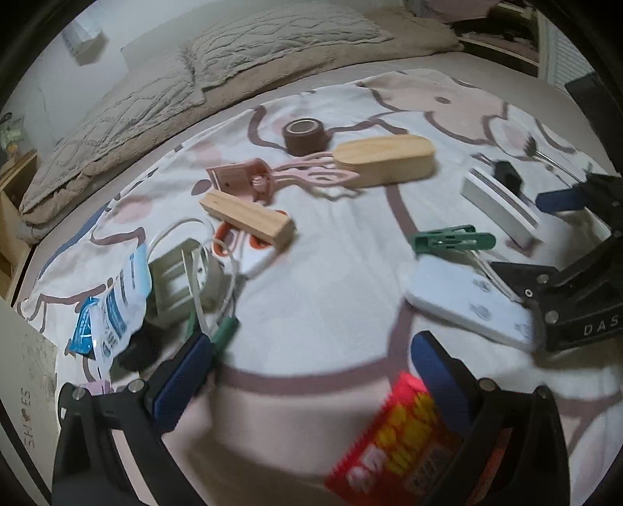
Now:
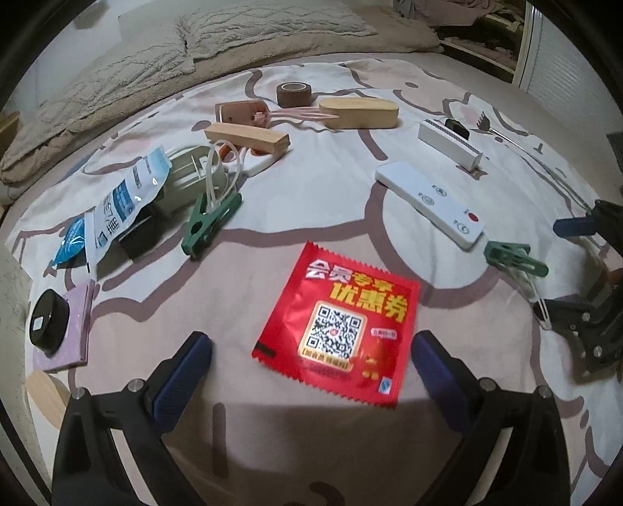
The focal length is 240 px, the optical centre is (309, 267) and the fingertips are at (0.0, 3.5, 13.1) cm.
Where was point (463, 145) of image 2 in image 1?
[518, 213]
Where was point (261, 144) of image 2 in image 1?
[259, 234]
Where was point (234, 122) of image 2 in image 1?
[232, 190]
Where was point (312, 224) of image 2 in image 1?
[320, 368]
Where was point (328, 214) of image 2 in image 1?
[341, 349]
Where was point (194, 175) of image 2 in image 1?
[185, 281]
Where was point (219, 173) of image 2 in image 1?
[212, 274]
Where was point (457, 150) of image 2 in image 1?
[509, 219]
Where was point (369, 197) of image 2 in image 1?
[394, 320]
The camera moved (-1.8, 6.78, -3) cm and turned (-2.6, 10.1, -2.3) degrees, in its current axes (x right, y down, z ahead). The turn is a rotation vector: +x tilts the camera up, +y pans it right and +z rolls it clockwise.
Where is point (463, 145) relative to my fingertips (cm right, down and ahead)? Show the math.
Same point in image 1: (518, 213)
Lens distortion: too large to triangulate
Depth ≈ 15.9 cm
Right of the camera ≈ 13.7 cm
Down from the camera ≈ -10.7 cm
From the fingertips = (right, down, depth) - fingertips = (13.7, -10.7, 15.9) - (0.0, 3.5, 13.1) = (13.7, -14.2, 2.8) cm
Between the fingers? no
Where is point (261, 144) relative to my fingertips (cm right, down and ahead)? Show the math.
Same point in image 1: (259, 234)
Lens distortion: too large to triangulate
Depth ≈ 17.0 cm
Right of the camera ≈ -3.8 cm
Down from the camera ≈ -9.7 cm
From the fingertips = (right, down, depth) - fingertips = (-3.8, -9.7, 17.0) - (0.0, 3.5, 13.1) = (-3.8, -13.2, 3.9) cm
Between the fingers? no
